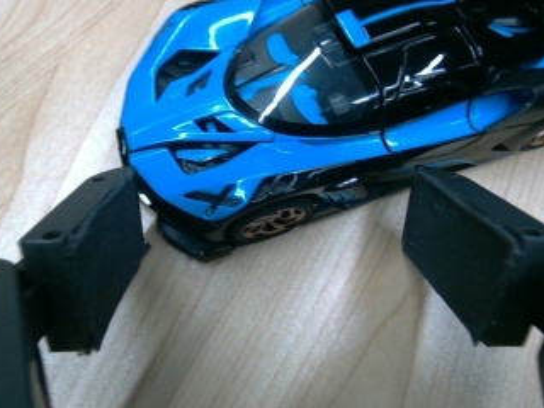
Distance between the spot at pixel (x=379, y=29) and the spot at pixel (x=264, y=225) please
(a) 102 mm
(b) 55 mm

(b) 55 mm

What distance is there between the spot at pixel (x=424, y=147) and the spot at pixel (x=283, y=184)?
(a) 35 mm
(b) 9 mm
(c) 18 mm
(d) 69 mm

(a) 35 mm

What's the camera depth reading for the spot at pixel (x=325, y=323)?
(a) 152 mm
(b) 97 mm

(b) 97 mm

If I'm looking through this camera, how far away is the spot at pixel (x=424, y=147)?
(a) 89 mm
(b) 41 mm

(a) 89 mm

